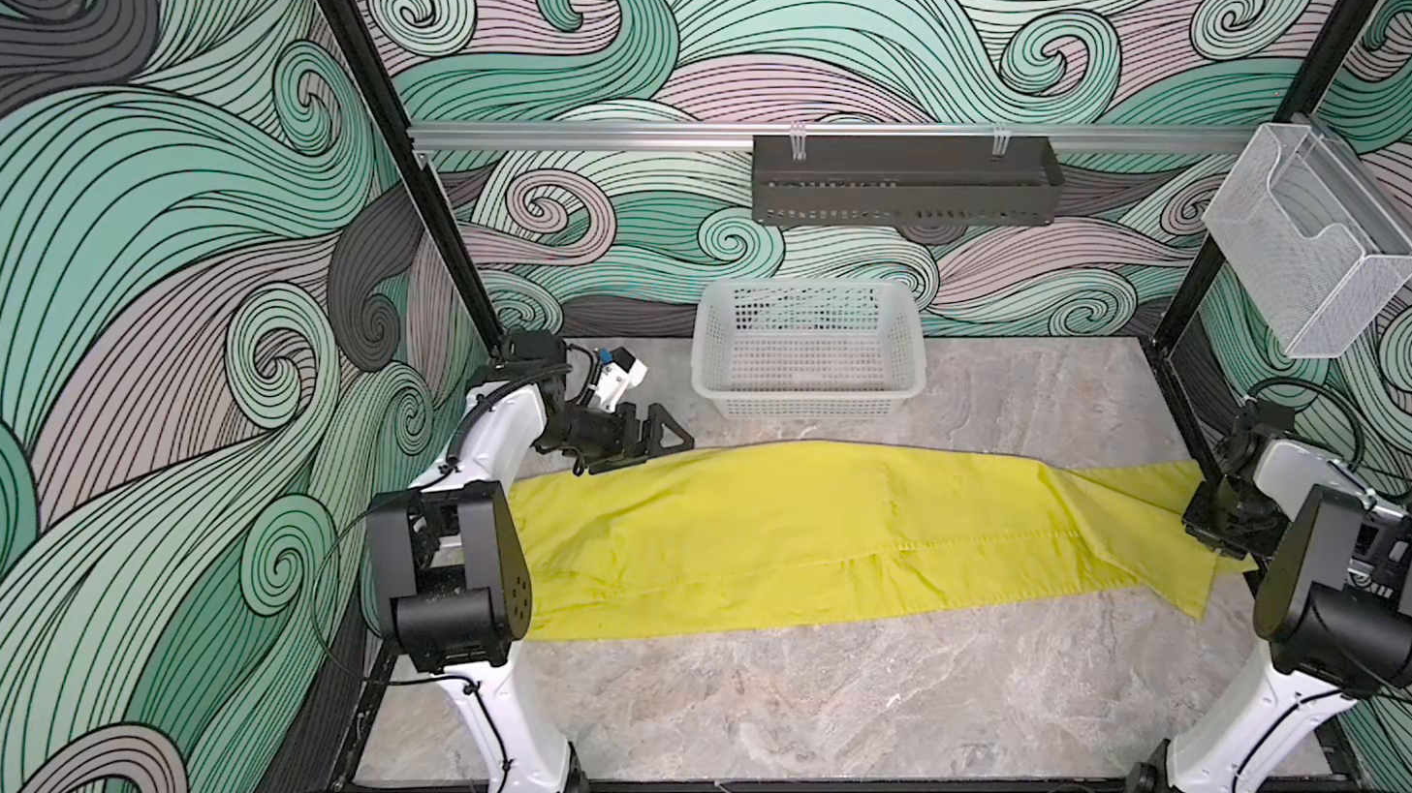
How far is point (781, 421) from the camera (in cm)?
111.6
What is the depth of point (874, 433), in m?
1.115
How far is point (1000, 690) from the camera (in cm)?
85.8
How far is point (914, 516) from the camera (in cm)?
99.8
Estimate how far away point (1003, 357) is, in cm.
121.7
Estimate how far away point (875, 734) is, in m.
0.825
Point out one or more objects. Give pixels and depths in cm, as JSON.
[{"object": "white plastic mesh basket", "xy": [769, 350], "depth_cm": 121.4}]
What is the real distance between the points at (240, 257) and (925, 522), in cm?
85.5
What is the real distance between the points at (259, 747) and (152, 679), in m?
0.169
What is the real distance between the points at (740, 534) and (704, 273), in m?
0.450
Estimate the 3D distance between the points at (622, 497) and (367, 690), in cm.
39.5
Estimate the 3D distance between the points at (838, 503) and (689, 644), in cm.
27.6
